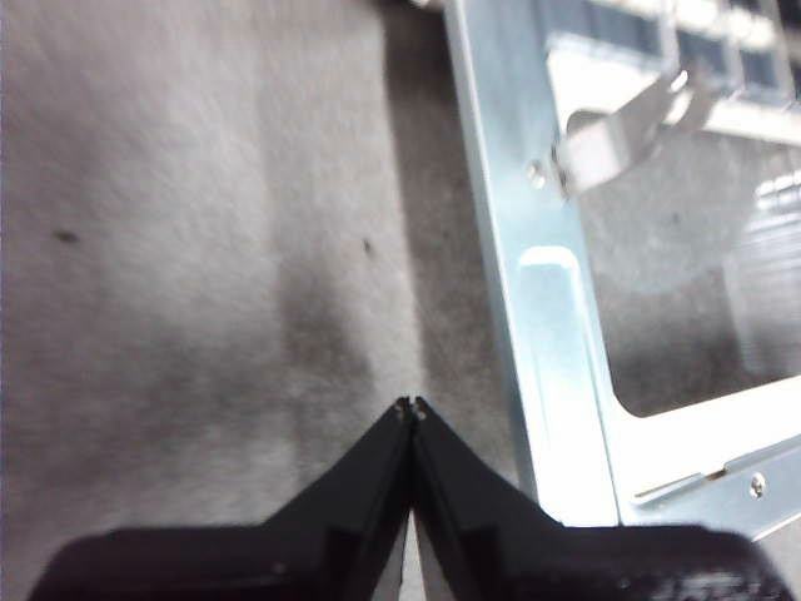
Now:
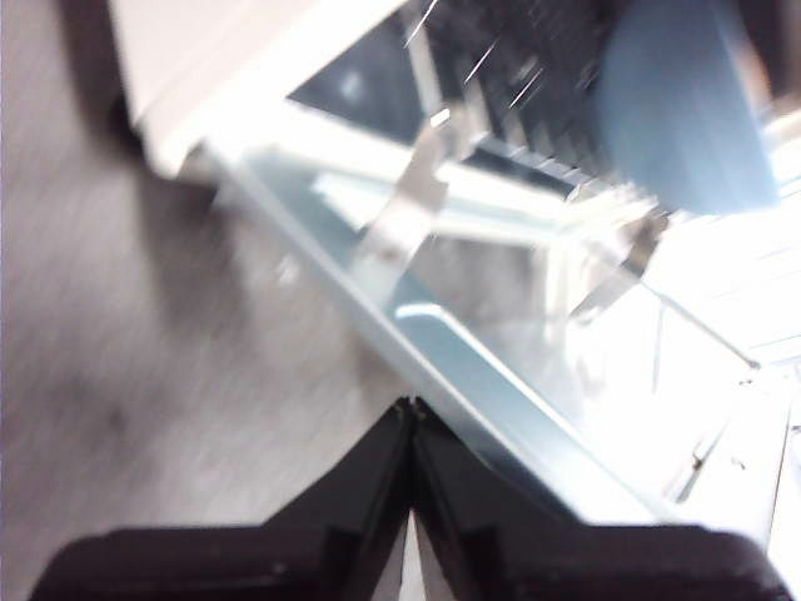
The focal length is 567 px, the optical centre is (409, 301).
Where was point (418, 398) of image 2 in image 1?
on the gripper
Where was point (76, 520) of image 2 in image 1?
[348, 328]
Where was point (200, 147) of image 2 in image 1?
out of view
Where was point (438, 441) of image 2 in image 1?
on the gripper
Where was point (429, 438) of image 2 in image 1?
on the gripper
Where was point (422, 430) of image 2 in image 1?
on the gripper
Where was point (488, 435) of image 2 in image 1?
moved
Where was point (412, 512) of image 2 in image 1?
on the gripper
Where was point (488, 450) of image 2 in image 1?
moved
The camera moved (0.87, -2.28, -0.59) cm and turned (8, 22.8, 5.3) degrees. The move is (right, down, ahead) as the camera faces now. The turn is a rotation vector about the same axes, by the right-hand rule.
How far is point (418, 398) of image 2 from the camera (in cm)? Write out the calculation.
Match in image 1: it moves with the camera, so can't triangulate
Estimated depth ≈ 12.6 cm
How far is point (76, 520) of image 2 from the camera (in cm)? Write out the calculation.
Match in image 1: (348, 328)
Lens distortion: small
With the camera's turn undone = (348, 328) rotated by (-8, -22.8, -5.3) degrees = (99, 437)
Disparity in y = 437 − 520 = -83 px
Pixels from centre = 437 − 301 = 136 px
Depth = (focal length × move down − pixels from centre × move ahead) ÷ disparity = (567 × (-2.28) − 136 × (-0.59)) ÷ (-83) = (-1292.76 − (-80.24)) ÷ (-83) = -1212.52 ÷ (-83) = 14.6 cm
